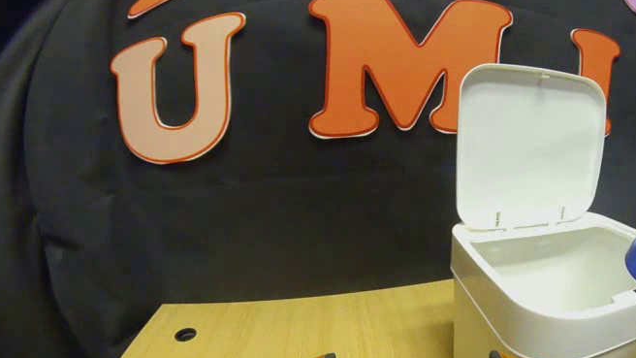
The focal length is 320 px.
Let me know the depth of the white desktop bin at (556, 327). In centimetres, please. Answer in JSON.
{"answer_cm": 11.8}

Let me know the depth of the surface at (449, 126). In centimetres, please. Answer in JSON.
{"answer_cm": 51.6}

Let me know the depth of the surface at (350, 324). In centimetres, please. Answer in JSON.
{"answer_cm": 56.0}

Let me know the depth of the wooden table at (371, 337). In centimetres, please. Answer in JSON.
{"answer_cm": 51.2}

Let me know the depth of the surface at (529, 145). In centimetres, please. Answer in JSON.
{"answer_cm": 26.2}

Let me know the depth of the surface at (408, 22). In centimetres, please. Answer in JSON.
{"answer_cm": 46.4}

